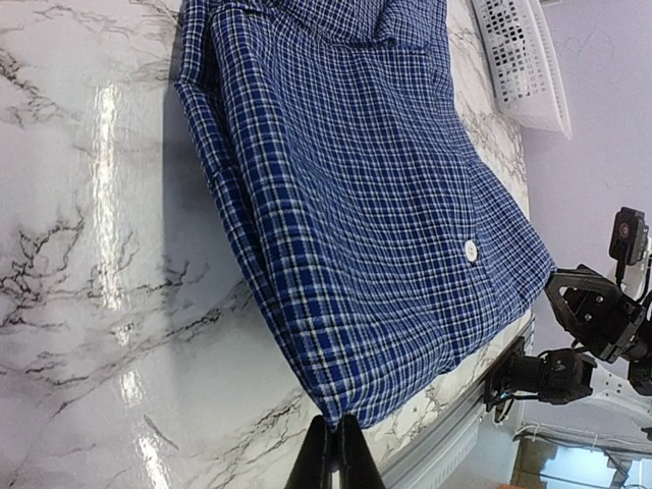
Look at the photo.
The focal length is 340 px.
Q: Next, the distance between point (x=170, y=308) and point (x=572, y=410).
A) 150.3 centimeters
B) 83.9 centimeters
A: B) 83.9 centimeters
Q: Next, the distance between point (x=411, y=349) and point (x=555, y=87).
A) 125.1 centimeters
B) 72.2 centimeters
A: B) 72.2 centimeters
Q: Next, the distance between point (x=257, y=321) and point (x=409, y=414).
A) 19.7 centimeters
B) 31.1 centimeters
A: A) 19.7 centimeters
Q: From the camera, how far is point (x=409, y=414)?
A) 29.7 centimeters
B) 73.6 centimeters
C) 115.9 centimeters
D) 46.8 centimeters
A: A) 29.7 centimeters
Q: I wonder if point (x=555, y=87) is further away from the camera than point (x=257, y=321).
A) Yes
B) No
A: A) Yes
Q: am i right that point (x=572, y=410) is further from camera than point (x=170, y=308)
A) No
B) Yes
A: B) Yes
